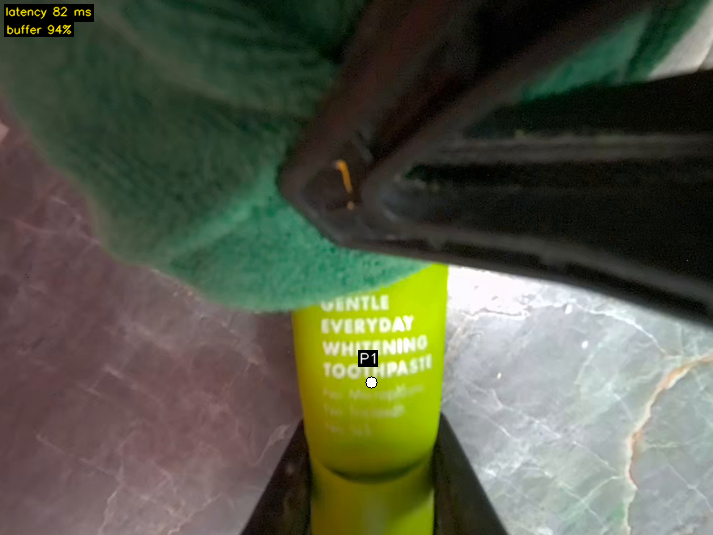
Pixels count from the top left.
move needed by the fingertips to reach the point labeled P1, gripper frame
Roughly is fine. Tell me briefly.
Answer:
It's 0.00 m left, 0.03 m up and 0.01 m back.
